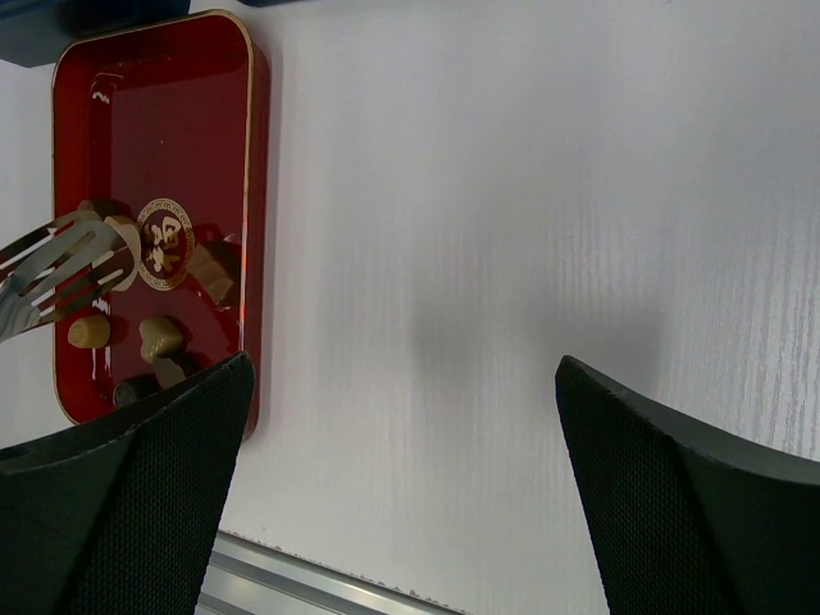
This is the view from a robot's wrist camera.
Input: With 10 inches more along my pointing direction, would I still be short of the red tray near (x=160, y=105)?
Output: Nope
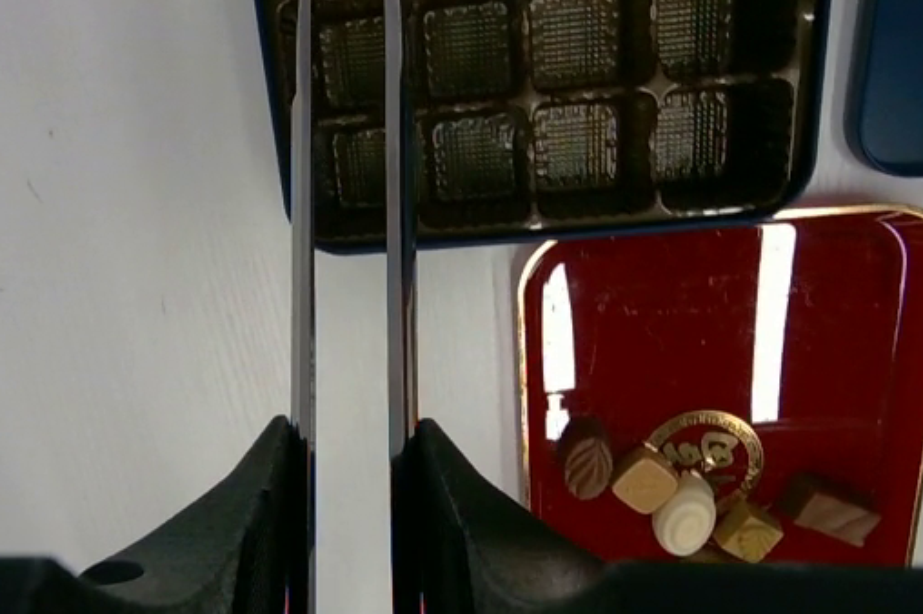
Input: With 2 inches more along my pointing direction, would I still be short of the red tray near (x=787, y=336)?
Output: Yep
